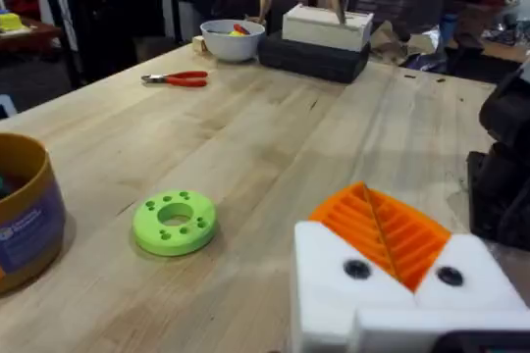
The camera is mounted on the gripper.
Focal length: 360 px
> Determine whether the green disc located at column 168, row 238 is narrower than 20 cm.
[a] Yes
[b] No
a
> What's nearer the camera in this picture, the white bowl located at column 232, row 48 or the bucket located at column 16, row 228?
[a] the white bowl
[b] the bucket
b
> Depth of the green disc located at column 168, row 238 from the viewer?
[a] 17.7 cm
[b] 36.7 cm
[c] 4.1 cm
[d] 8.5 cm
b
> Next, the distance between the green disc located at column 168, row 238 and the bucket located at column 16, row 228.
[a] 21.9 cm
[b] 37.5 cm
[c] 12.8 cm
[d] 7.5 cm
c
